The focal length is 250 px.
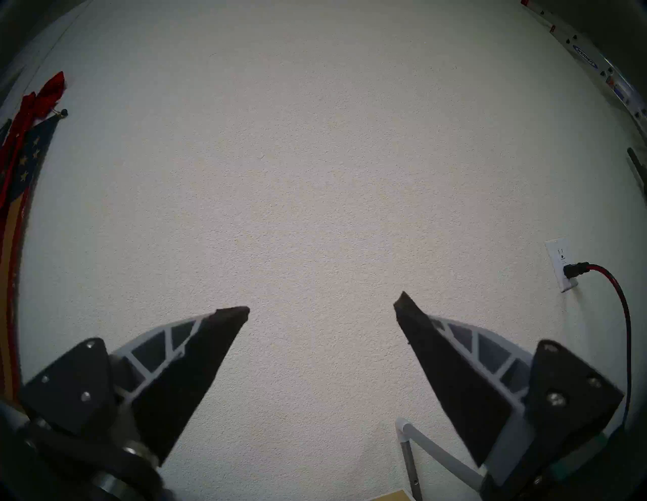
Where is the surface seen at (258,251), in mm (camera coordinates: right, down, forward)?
(-102, 9, 404)

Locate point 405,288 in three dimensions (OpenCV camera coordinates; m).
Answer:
(0.141, 0.071, 0.401)

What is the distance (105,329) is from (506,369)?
0.500 m

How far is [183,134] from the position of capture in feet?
1.537

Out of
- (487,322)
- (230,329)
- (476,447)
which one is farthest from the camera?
(487,322)

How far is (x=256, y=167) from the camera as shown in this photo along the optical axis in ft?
1.492

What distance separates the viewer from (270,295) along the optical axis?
383 millimetres

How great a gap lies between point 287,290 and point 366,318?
131 millimetres

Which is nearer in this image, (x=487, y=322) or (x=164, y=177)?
(x=487, y=322)

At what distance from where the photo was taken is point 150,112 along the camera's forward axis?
0.483 metres

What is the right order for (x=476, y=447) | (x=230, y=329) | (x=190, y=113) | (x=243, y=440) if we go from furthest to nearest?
(x=190, y=113) > (x=243, y=440) > (x=230, y=329) > (x=476, y=447)

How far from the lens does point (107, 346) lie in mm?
334

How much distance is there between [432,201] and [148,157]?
56.3cm

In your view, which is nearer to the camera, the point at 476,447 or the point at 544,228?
the point at 476,447

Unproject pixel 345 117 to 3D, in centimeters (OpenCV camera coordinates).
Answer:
(5.4, -27.4, 51.0)

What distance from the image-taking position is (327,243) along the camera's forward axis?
0.417 m

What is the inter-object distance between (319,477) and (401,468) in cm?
12.3

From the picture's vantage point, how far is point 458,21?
729mm

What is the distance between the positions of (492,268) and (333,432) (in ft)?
1.276

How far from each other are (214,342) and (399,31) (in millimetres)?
932

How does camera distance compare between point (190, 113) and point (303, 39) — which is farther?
point (303, 39)

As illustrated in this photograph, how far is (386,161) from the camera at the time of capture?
18.90 inches

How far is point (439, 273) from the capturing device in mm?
414
